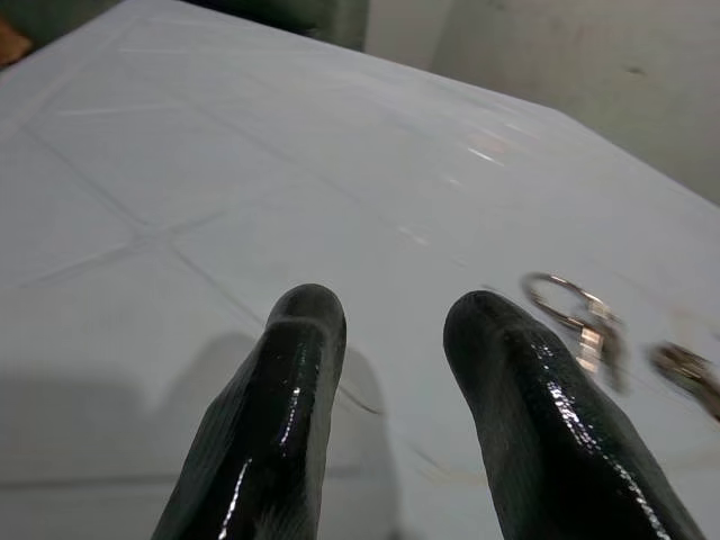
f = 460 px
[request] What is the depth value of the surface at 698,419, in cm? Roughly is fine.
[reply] The depth is 18 centimeters.
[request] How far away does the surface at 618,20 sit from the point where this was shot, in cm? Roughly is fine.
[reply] 102 centimeters, roughly.
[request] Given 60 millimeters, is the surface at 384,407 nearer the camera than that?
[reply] No
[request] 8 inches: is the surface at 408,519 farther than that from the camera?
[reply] No
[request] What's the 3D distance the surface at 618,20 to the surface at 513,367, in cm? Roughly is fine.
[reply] Roughly 123 centimeters.
